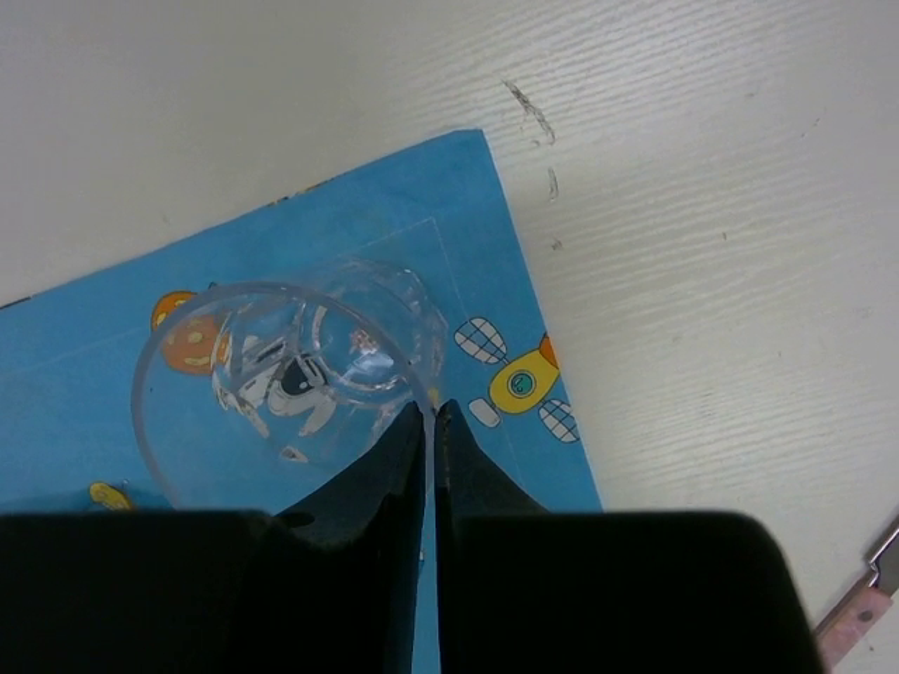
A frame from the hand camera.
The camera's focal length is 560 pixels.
Give the distance from the end effector fingertips to the knife at (865, 603). Report lengths in inches. Return JSON.
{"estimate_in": 9.0}

